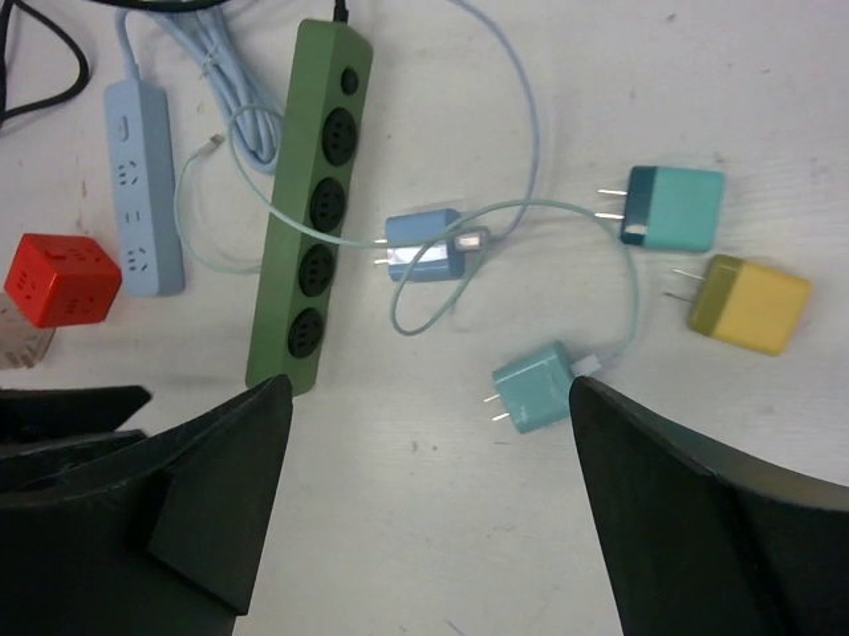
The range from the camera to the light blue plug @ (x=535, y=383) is 29.6 cm.
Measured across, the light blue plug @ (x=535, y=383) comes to 4.4 cm.
